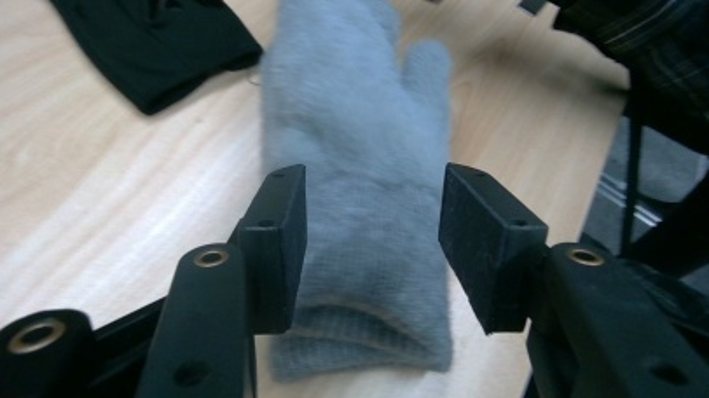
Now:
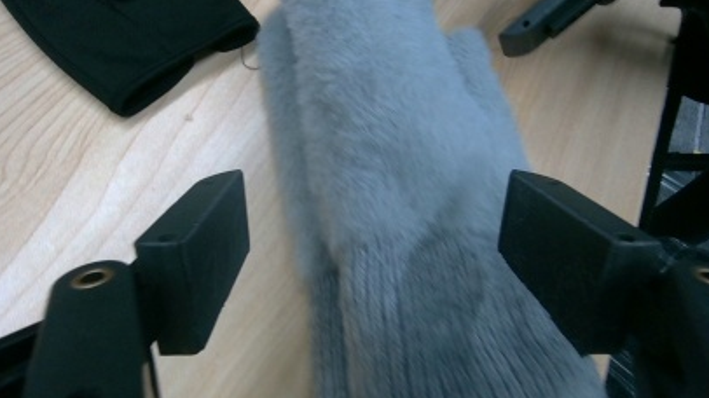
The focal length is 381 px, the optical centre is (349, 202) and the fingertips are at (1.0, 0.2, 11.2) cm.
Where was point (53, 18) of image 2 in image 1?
[102, 37]
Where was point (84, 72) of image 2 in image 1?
[122, 79]
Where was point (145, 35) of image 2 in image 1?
[171, 54]
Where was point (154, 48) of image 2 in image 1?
[178, 64]
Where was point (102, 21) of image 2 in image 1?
[139, 42]
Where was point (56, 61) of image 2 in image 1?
[101, 70]
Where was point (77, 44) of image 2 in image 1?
[118, 57]
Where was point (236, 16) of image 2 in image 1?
[245, 43]
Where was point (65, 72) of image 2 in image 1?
[107, 78]
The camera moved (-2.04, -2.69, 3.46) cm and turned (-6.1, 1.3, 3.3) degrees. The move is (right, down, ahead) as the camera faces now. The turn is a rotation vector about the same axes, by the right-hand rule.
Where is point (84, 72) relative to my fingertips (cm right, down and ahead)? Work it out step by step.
In image 1: (122, 79)
Lens distortion: small
Without the rotation = (122, 79) rotated by (6.1, -1.3, -3.3) degrees = (92, 45)
Shift in y = 45 - 72 = -27 px
Pixels from centre = 45 - 202 = -157 px
Depth = (focal length × move down - pixels from centre × move ahead) / shift = (381 × (-2.69) - (-157) × 3.46) / (-27) = (-1024.89 - (-543.22)) / (-27) = -481.67 / (-27) = 17.8 cm
Right of the camera ≈ -12.6 cm
Down from the camera ≈ -6.1 cm
From the fingertips = (right, down, depth) - fingertips = (-12.6, -6.1, 17.8) - (1.0, 0.2, 11.2) = (-13.6, -6.3, 6.6) cm
Is that point where the fingertips would close? no
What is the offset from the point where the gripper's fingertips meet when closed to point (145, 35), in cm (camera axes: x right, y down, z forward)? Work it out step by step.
In image 1: (171, 54)
Lens distortion: small
Without the rotation = (171, 54) rotated by (6.1, -1.3, -3.3) degrees = (141, 15)
Shift in y = 15 - 35 = -20 px
Pixels from centre = 15 - 202 = -187 px
Depth = (focal length × move down - pixels from centre × move ahead) / shift = (381 × (-2.69) - (-187) × 3.46) / (-20) = (-1024.89 - (-647.02)) / (-20) = -377.87 / (-20) = 18.9 cm
Right of the camera ≈ -10.3 cm
Down from the camera ≈ -8.4 cm
From the fingertips = (right, down, depth) - fingertips = (-10.3, -8.4, 18.9) - (1.0, 0.2, 11.2) = (-11.3, -8.6, 7.7) cm
Is that point where the fingertips would close? no
